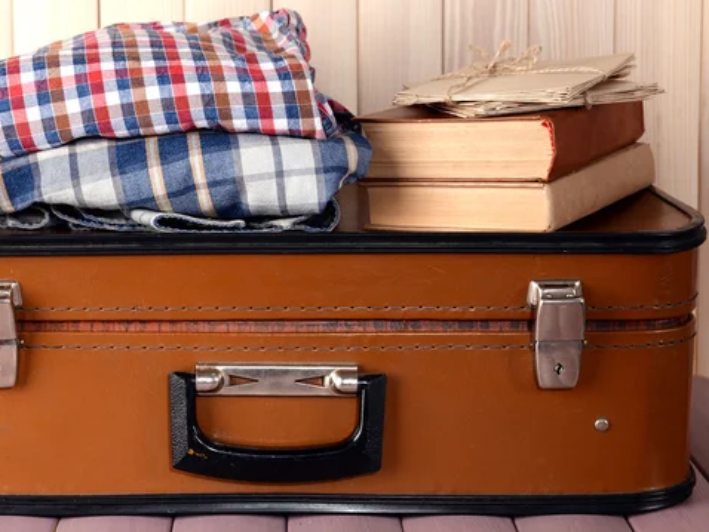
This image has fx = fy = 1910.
Q: i need the depth for the folded plaid clothing located at [138, 177]
Use metres. Reply in plain English.
A: The folded plaid clothing located at [138, 177] sits about 1.24 metres away.
Q: At what distance from the camera does the brown leather suitcase appear? Use metres. Reply in plain English.
A: That's 1.24 metres.
Q: What's the range from the camera to the brown hardcover book located at [509, 197]? Use metres. Reply in plain English.
A: Roughly 1.24 metres.
